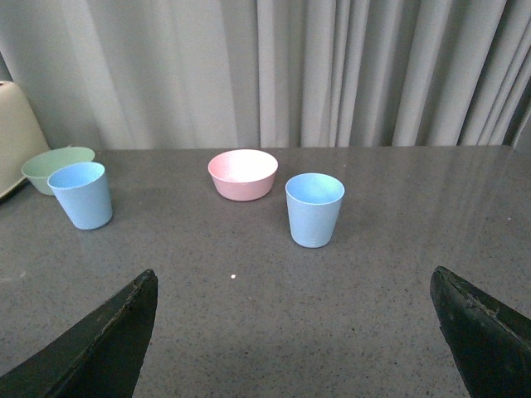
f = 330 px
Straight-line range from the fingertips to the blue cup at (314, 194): 38.1 cm.
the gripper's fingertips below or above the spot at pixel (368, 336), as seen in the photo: Above.
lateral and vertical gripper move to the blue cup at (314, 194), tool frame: Right by 6.0 cm / down by 15.7 cm.
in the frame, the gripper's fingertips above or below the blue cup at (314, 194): Below.
